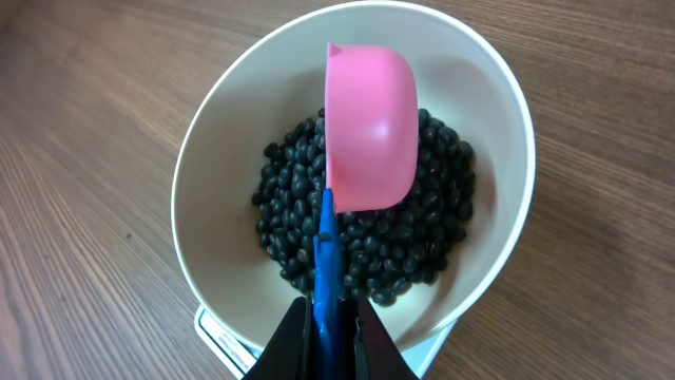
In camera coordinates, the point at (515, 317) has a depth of 7.6 inches.
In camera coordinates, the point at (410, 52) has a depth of 6.8 inches.
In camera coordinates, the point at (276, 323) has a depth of 6.3 inches.
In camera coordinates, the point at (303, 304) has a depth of 3.3 inches.
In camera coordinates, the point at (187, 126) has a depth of 13.5 inches.
